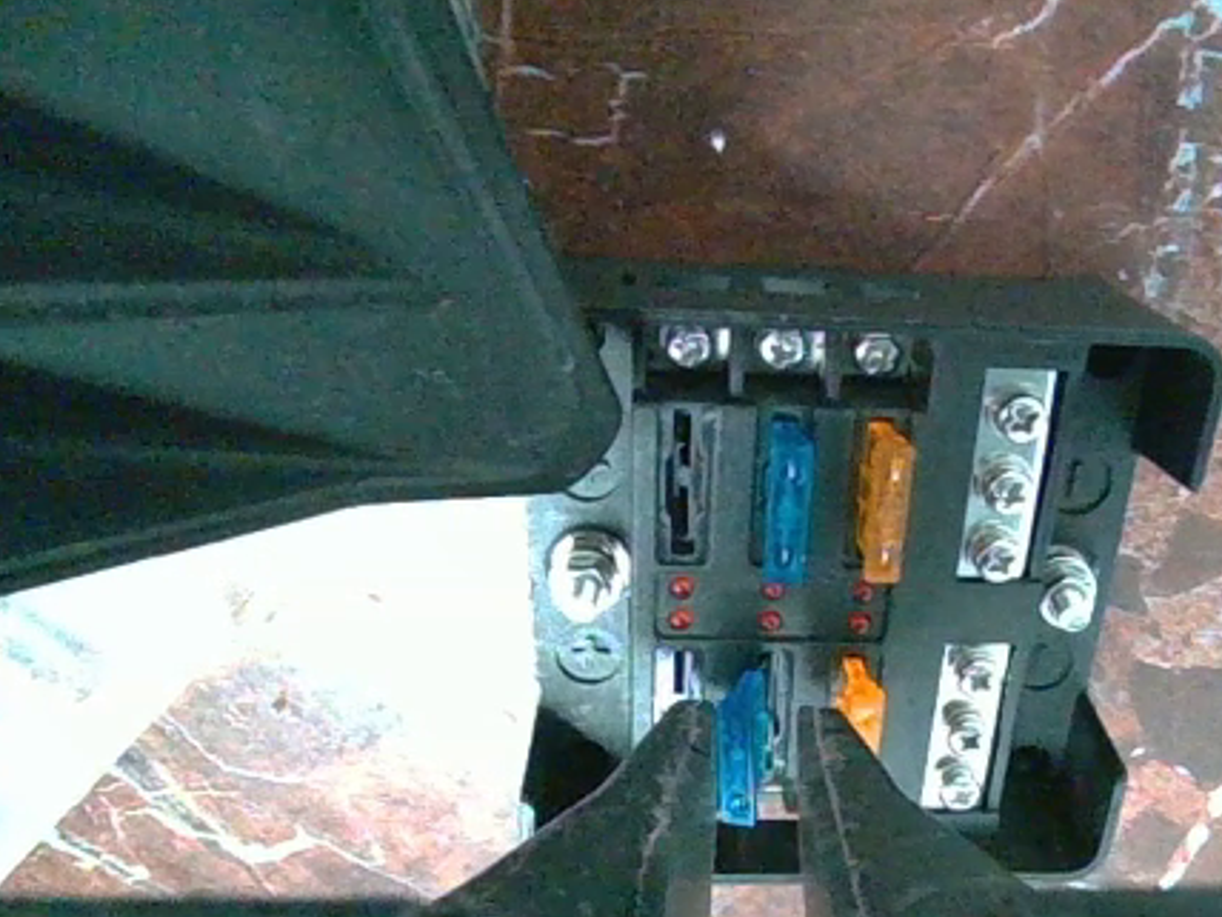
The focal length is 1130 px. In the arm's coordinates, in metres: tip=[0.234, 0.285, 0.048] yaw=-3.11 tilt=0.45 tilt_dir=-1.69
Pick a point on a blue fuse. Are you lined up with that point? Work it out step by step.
Blue fuse: at (792, 447)
Where the gripper would land: (719, 689)
Error right in the image ~ 0.010 m
Error up in the image ~ 0.036 m
Image right, in the arm's axes = (cos(yaw), sin(yaw)) = (cos(-3.11), sin(-3.11)) = (-1.000, -0.032)
Image up, in the arm's axes = (-sin(yaw), cos(yaw)) = (0.032, -1.000)
Move = error right * image right + error up * image up = 0.010 * (-1.000, -0.032) + 0.036 * (0.032, -1.000) = (-0.009, -0.036) m
Goal = tip + move = (0.234, 0.285) + (-0.009, -0.036) = (0.225, 0.249) m
Distance to move = sqrt((-0.009)**2 + (-0.036)**2) = 0.037 m
Lined up (within 0.02 m)? 0.037 >= 0.02, so no
